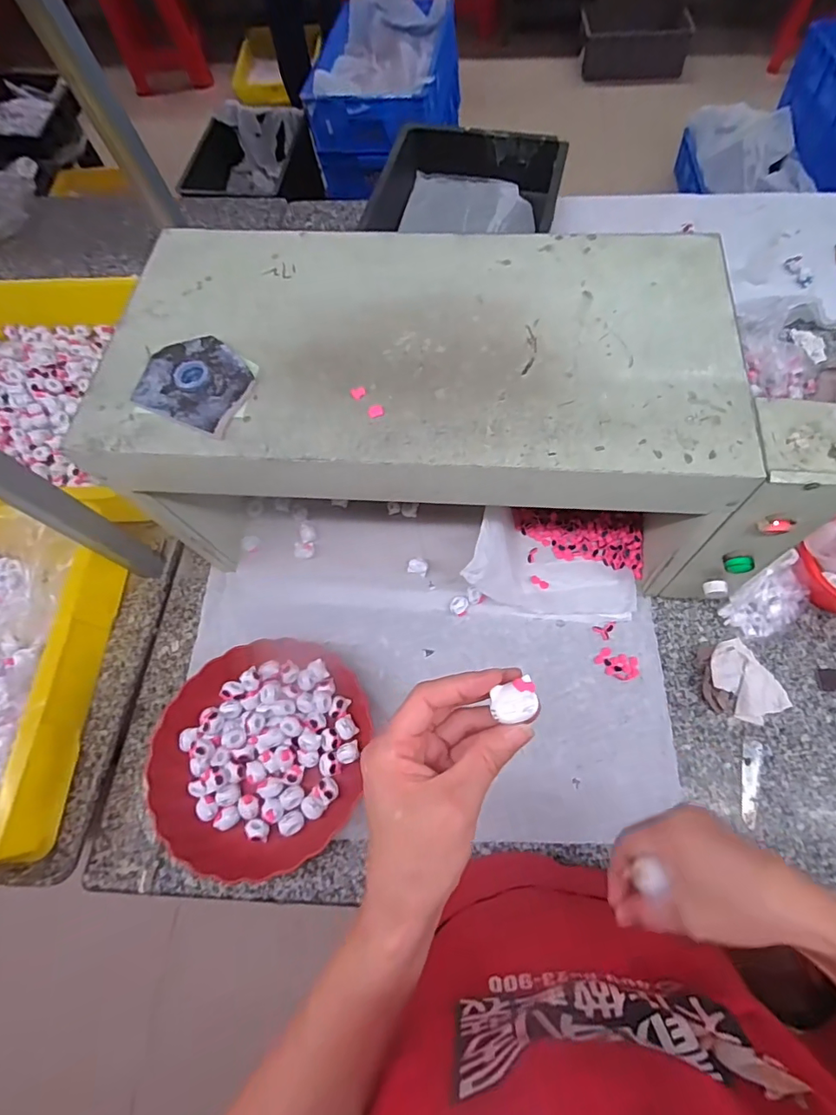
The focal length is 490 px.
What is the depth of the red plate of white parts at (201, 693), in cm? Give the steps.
Endpoints: (261, 640), (261, 882)
True size ≈ 28.1 cm
Size in pixels = 882 - 640 = 242 px
Distance from the camera = focal length · true size / size in pixels = 490 · 28.1 / 242 = 56.9 cm
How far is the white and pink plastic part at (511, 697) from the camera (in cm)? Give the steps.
Endpoints: (489, 703), (540, 703)
True size ≈ 2.7 cm
Size in pixels = 540 - 489 = 51 px
Distance from the camera = focal length · true size / size in pixels = 490 · 2.7 / 51 = 25.9 cm
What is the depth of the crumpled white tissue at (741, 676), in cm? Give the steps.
Endpoints: (717, 644), (778, 714)
True size ≈ 11.1 cm
Size in pixels = √((778 - 717)² + (714 - 644)²) = 93 px
Distance from the camera = focal length · true size / size in pixels = 490 · 11.1 / 93 = 58.5 cm
